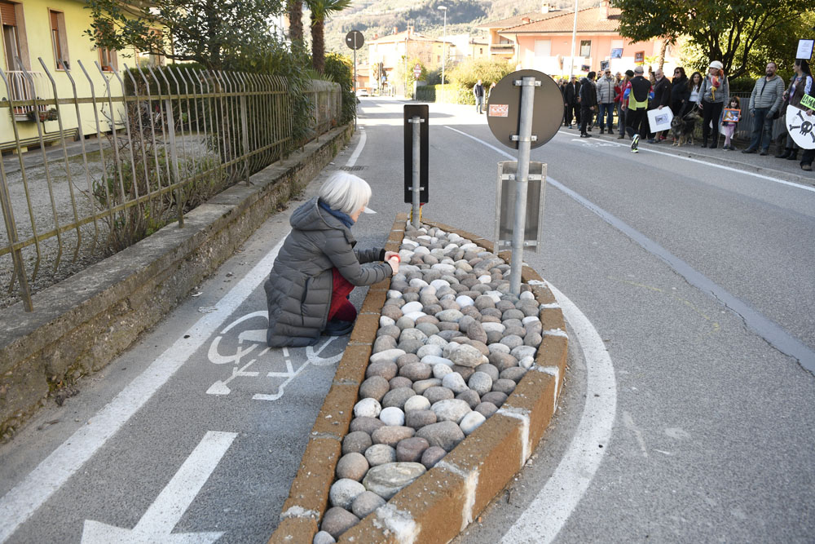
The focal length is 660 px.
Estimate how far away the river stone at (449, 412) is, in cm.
302.5
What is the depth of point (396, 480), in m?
2.572
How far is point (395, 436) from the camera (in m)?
2.863
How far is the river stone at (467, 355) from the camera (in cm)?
352.8
